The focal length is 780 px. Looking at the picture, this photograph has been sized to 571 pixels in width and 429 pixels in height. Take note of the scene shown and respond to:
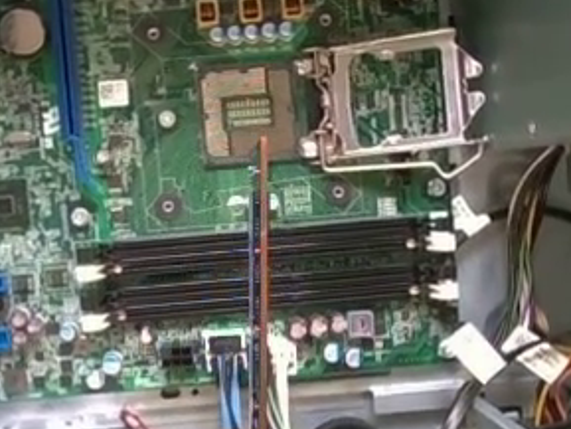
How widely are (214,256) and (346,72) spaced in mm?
97

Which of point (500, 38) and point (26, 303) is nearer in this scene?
point (500, 38)

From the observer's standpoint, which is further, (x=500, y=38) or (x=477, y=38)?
(x=477, y=38)

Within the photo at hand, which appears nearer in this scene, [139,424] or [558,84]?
[558,84]

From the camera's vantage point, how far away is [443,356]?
0.358 meters

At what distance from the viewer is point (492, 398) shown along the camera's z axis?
1.202 feet

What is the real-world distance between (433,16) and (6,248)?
21.2cm

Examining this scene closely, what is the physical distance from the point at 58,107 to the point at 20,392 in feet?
0.417

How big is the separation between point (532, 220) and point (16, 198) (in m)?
0.227

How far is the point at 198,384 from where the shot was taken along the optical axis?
34.9 centimetres

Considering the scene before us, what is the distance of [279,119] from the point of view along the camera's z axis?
344 millimetres

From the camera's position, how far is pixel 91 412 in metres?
0.349

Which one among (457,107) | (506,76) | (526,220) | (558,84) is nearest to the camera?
(558,84)

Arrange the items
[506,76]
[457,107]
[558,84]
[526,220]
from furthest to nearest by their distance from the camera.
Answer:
[526,220] > [457,107] > [506,76] > [558,84]

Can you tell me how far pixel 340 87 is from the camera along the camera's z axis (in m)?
0.343

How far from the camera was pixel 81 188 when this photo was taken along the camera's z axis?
1.107 ft

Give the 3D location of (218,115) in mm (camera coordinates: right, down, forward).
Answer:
(-30, -43, 342)

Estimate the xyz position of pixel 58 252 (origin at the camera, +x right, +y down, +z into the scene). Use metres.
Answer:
(-0.101, 0.017, 0.337)

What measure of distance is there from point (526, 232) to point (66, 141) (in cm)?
20.6

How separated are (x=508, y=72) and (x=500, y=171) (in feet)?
0.236

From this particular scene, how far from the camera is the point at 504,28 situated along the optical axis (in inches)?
12.03

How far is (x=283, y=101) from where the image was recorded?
344 millimetres

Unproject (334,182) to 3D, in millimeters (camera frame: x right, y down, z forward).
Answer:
(21, -14, 350)
